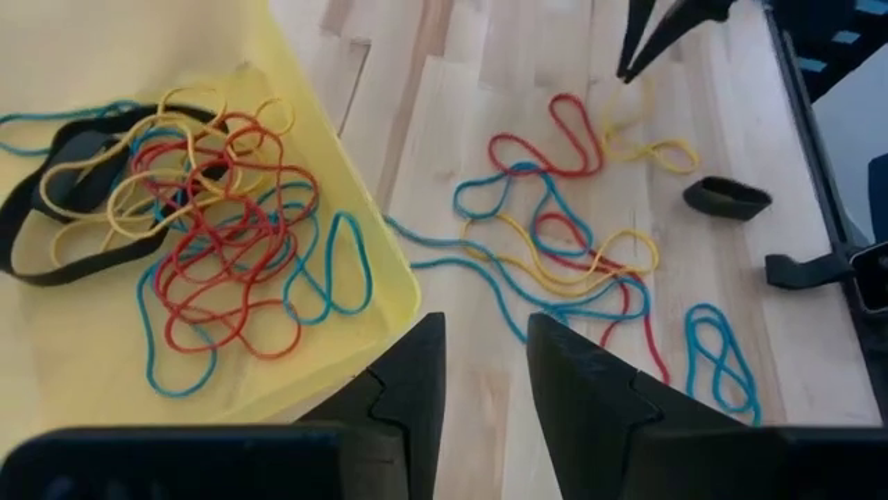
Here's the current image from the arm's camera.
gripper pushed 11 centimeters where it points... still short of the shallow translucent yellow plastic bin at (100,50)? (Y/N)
Y

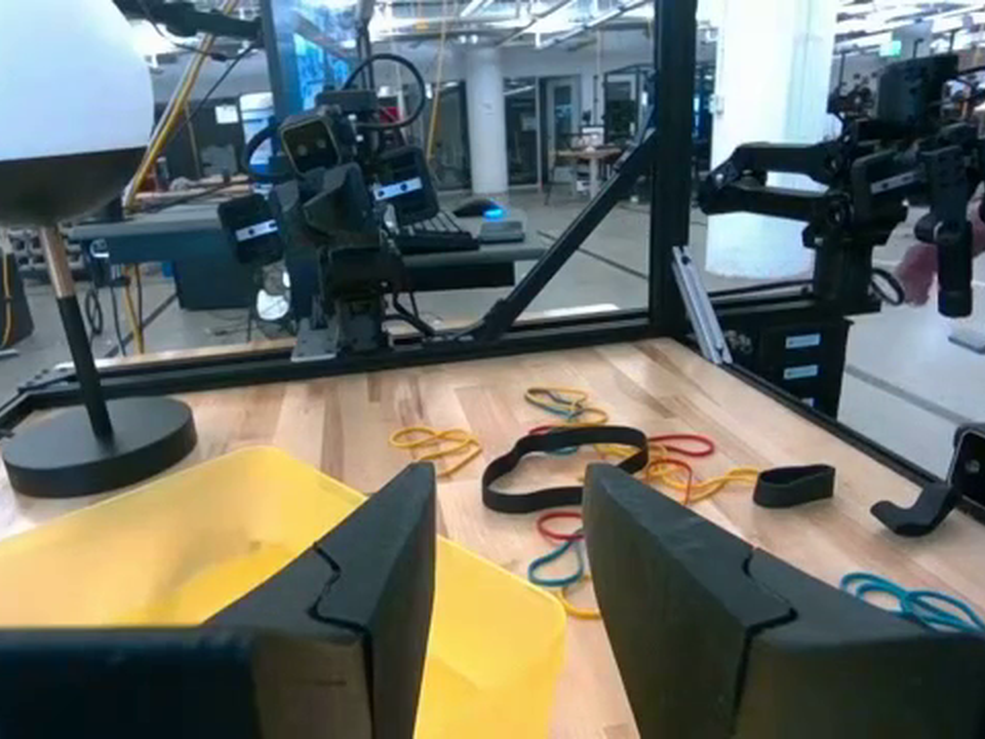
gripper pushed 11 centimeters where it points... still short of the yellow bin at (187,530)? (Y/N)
Y

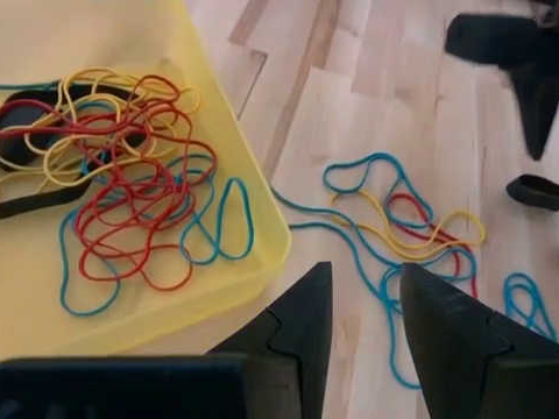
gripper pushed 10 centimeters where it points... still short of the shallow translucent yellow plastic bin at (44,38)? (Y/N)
Y

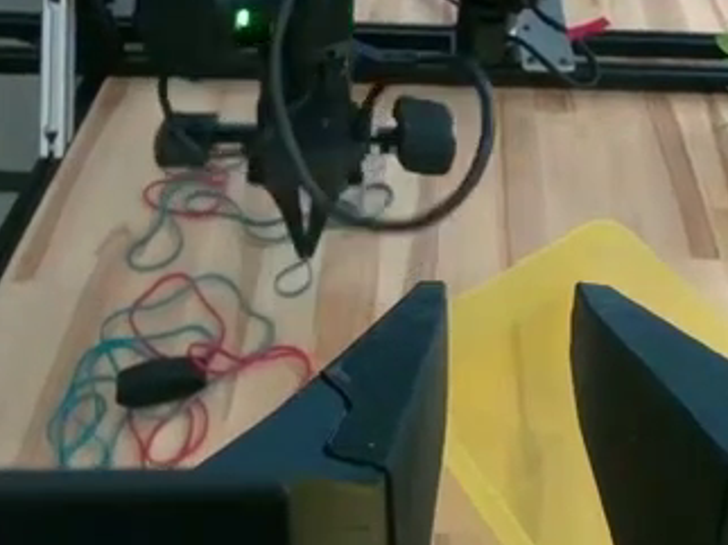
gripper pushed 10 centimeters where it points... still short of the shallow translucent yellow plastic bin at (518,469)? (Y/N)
Y

